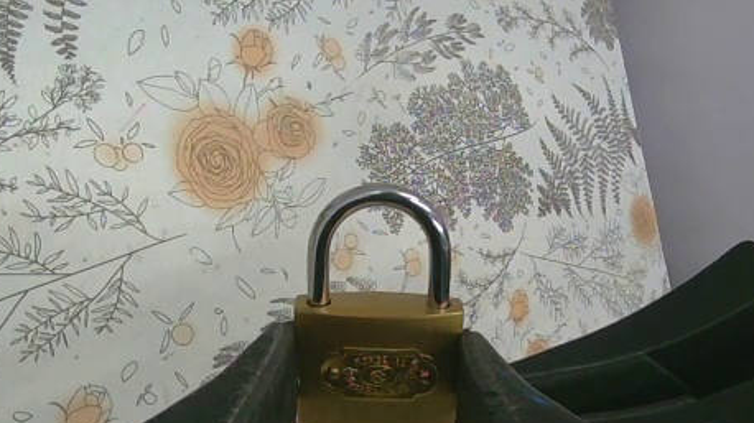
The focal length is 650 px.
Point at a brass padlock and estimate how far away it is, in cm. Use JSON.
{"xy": [376, 351], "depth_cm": 13.7}
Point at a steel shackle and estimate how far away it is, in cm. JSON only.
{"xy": [390, 196], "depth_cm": 13.3}
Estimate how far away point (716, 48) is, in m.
0.492
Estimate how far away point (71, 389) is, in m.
0.237
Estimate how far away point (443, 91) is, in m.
0.377
